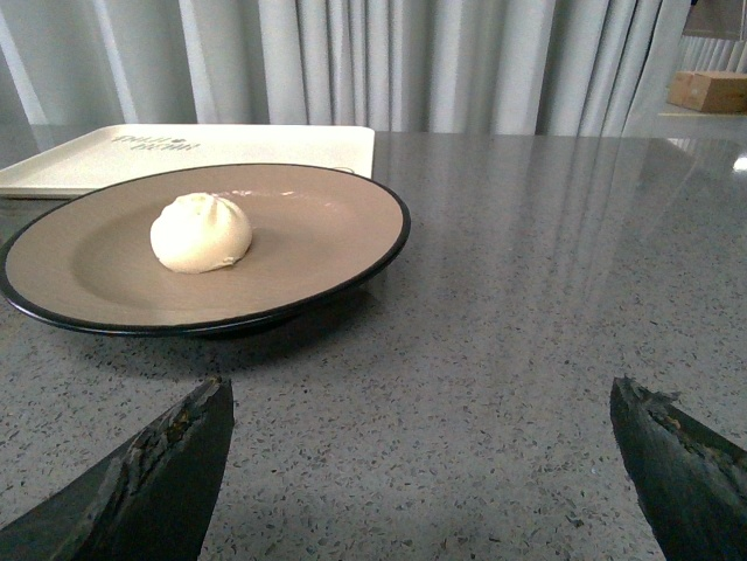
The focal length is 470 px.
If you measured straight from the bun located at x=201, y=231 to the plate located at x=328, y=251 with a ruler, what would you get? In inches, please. About 3.0 inches
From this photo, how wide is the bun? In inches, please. About 2.2 inches
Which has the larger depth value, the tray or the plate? The tray
